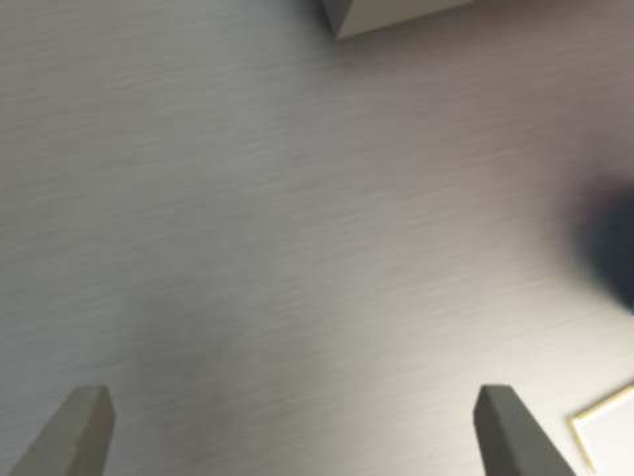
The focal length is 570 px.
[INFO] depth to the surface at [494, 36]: 7.1 in
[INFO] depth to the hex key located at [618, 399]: 6.9 in
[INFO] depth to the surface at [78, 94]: 6.3 in
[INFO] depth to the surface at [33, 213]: 6.2 in
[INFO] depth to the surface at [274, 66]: 6.7 in
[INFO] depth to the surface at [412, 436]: 6.7 in
